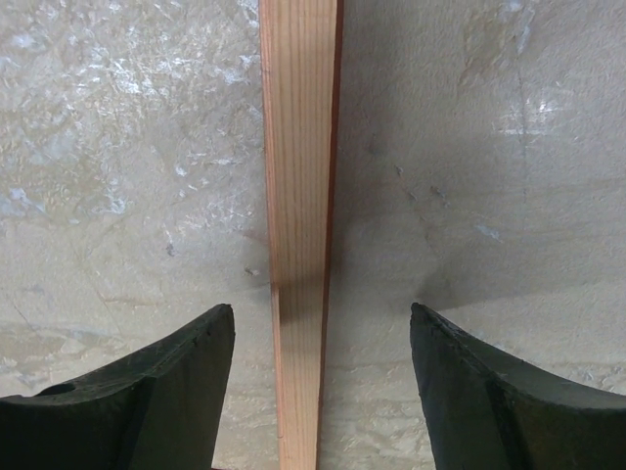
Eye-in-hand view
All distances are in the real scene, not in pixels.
The straight-line distance between the spot at <367, 258> and the spot at <173, 341> is 68 millimetres.
The spot at <367, 258> sits 144 millimetres from the camera.
The camera sees the spot at <613, 60> at a depth of 100 millimetres.
Of the spot at <555, 380> and the spot at <173, 341>, the camera is farther from the spot at <173, 341>.
The direct distance between the spot at <613, 60> and the spot at <354, 267> works out to 92 millimetres.
